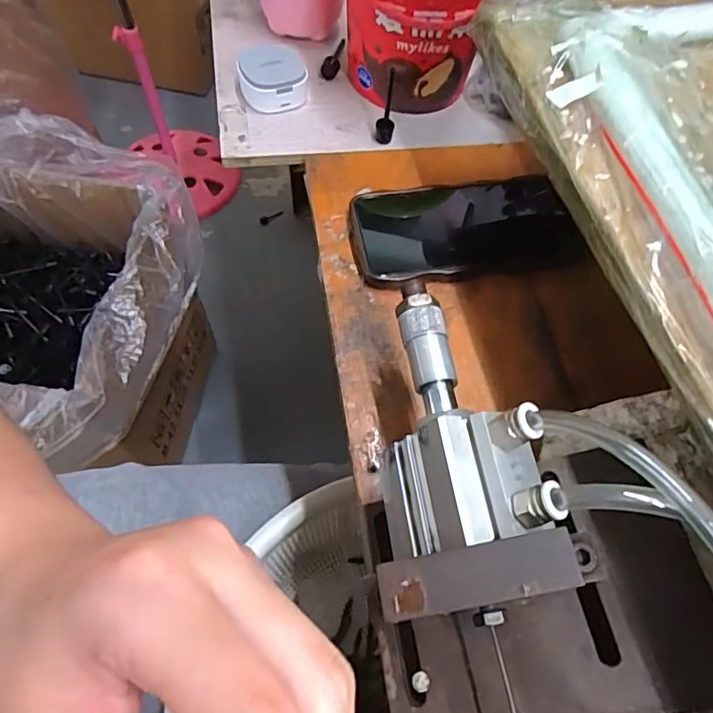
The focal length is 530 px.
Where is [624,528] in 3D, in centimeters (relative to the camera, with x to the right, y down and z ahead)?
(12.4, 7.8, 24.2)

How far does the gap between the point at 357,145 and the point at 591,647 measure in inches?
14.76

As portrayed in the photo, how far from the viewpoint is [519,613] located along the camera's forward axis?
240mm

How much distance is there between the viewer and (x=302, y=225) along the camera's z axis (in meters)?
1.299

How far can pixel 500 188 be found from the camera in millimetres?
538

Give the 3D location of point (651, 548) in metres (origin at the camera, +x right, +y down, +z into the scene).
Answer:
(0.137, 0.088, 0.242)

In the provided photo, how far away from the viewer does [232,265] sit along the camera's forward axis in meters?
1.281

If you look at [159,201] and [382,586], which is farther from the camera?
[159,201]

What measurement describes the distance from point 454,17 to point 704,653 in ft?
1.332

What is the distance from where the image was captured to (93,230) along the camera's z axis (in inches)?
32.00

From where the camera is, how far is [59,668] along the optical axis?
0.126 metres

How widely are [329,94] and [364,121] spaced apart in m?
0.046

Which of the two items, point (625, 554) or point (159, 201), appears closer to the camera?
point (625, 554)

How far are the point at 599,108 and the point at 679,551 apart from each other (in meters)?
0.213

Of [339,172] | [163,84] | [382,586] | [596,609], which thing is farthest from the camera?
[163,84]

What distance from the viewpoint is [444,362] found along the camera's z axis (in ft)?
0.852

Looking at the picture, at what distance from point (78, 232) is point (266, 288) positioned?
0.526 m

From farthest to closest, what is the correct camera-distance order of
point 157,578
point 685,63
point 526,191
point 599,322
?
1. point 526,191
2. point 599,322
3. point 685,63
4. point 157,578

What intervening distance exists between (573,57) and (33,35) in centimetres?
114.4

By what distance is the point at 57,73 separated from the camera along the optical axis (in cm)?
105.2

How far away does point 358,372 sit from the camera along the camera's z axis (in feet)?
1.088

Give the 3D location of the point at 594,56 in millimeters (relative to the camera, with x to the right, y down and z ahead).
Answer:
(121, -152, 252)
